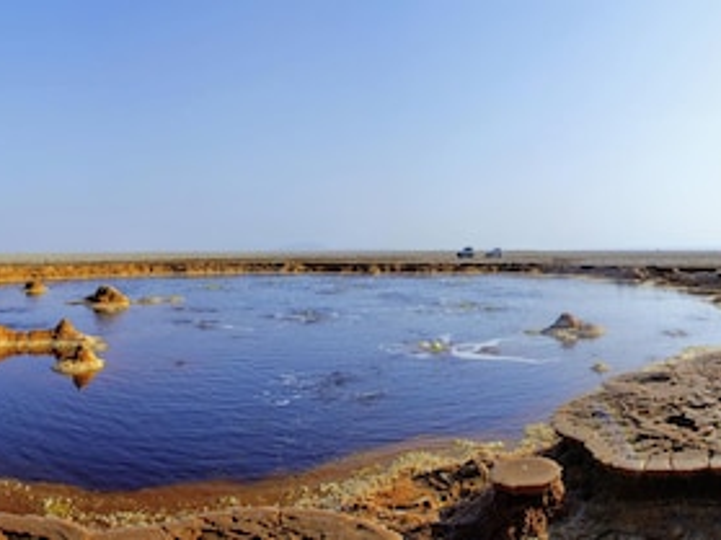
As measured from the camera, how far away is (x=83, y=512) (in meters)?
7.87

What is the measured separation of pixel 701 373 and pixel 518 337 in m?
9.79

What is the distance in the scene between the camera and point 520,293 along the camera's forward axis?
39.1 m

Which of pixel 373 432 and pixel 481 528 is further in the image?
pixel 373 432

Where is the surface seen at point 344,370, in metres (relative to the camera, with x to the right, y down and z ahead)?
(-0.41, 2.20, 16.62)

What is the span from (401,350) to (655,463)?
12.7 metres

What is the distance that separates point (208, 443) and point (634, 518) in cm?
590

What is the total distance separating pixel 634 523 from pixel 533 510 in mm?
784

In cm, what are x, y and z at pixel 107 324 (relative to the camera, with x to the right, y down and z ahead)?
(-867, 187, 2479)

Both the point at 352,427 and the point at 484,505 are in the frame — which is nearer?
the point at 484,505

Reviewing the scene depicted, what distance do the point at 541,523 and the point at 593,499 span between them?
621mm

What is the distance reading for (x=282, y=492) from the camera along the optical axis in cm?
879

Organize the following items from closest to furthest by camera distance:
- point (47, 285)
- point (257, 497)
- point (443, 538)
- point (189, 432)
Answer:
point (443, 538) < point (257, 497) < point (189, 432) < point (47, 285)

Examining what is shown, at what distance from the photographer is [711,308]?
31.3 metres

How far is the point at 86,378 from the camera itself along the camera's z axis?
15332 millimetres

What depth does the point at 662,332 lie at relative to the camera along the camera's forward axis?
23.9 meters

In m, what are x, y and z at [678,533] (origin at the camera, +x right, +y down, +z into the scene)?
(2.48, 2.11, 6.56)

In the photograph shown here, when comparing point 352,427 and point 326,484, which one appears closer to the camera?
point 326,484

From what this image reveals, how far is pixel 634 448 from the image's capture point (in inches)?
306

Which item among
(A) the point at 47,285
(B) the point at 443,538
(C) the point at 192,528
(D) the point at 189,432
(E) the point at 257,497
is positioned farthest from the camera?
(A) the point at 47,285

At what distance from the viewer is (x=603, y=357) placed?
18.9m

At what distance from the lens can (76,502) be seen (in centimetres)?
816

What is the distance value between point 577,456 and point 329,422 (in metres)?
4.72
